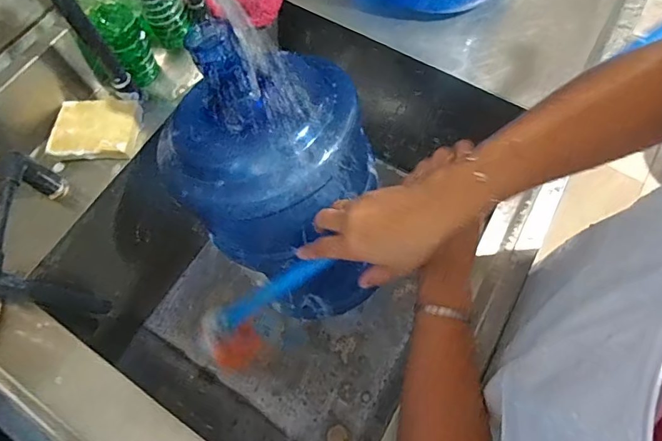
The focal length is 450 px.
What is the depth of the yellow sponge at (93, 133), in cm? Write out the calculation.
Endpoints: (51, 130), (140, 128)
Physical span ~ 11.5 cm
Span in pixels = sqrt((140 - 51)**2 + (130 - 128)**2) = 89 px
Depth = focal length * physical span / span in pixels = 450 * 11.5 / 89 = 58.1 cm
